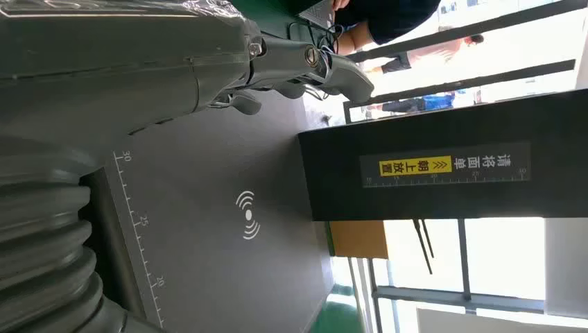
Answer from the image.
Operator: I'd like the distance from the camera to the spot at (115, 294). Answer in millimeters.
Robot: Approximately 229 mm
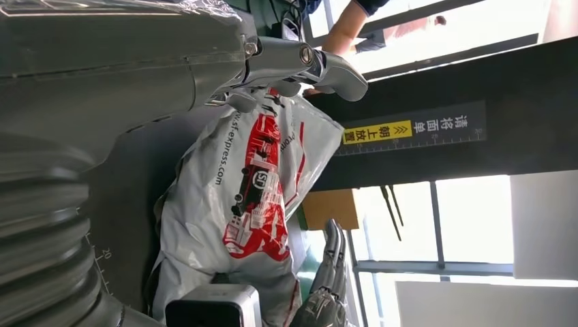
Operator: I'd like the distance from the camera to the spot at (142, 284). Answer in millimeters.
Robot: Approximately 271 mm
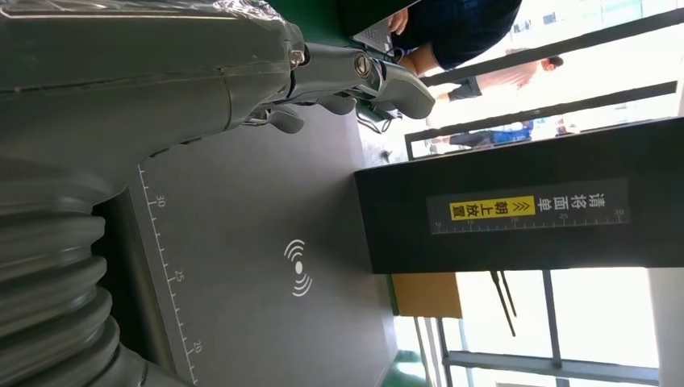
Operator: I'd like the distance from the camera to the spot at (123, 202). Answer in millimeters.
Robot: Approximately 218 mm
